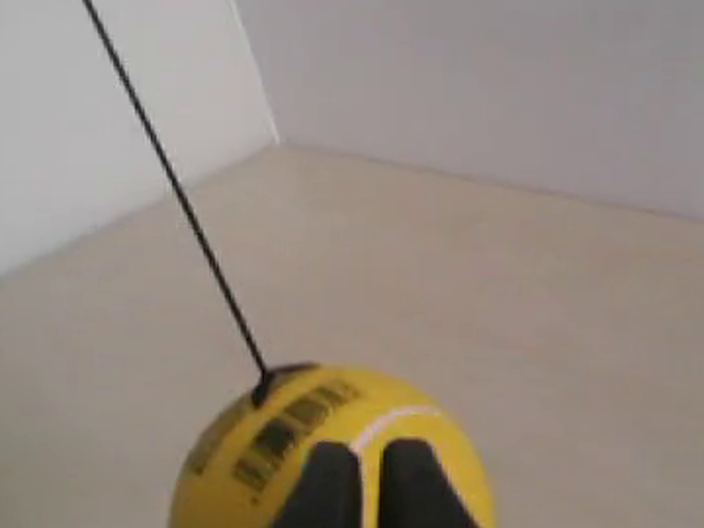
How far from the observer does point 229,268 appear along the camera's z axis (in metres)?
0.829

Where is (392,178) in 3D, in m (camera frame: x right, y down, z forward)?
(0.039, -0.083, 0.938)

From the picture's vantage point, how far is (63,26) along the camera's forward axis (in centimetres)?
85.4

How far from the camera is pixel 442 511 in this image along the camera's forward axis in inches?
3.79

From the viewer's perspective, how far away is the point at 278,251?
33.06 inches

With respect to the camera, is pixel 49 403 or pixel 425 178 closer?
pixel 49 403

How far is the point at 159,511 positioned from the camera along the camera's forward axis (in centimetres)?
54.3

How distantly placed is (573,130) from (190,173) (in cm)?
42.0

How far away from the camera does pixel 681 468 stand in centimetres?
47.5

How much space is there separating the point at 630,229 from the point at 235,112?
1.488ft

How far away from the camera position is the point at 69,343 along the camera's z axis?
77.1cm

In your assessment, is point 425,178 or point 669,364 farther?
point 425,178

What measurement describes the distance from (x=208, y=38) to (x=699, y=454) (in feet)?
2.147

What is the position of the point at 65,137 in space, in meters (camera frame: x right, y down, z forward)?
(-0.261, -0.115, 0.889)

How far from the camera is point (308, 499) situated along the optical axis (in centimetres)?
9.8

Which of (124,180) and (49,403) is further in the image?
(124,180)

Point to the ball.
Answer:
(243, 499)

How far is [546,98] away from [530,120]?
28mm
